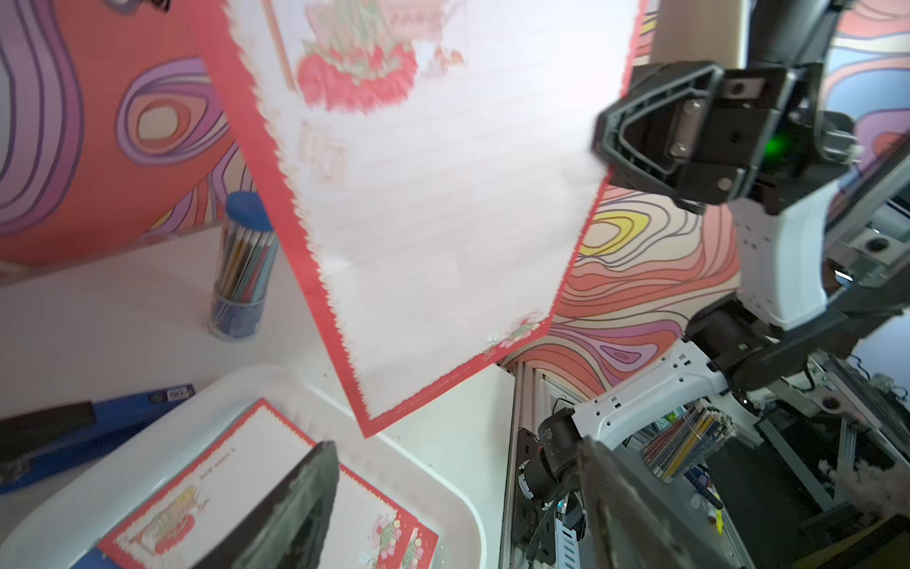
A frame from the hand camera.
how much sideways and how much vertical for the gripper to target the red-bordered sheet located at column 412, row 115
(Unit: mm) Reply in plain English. 15 mm left and 86 mm up, then it's aligned.
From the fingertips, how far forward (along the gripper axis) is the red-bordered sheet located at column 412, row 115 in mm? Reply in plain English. 54 mm along the approach axis.
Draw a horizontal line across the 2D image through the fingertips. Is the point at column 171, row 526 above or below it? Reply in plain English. In the 2D image, the point at column 171, row 526 is below the fingertips.
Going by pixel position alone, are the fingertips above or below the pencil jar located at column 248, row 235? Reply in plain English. The fingertips appear below the pencil jar located at column 248, row 235 in the image.
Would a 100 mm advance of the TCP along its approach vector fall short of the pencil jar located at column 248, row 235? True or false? True.
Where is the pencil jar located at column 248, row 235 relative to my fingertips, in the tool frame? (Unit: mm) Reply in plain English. The TCP reaches the pencil jar located at column 248, row 235 after a tool-frame translation of 265 mm left, 47 mm down and 321 mm forward.
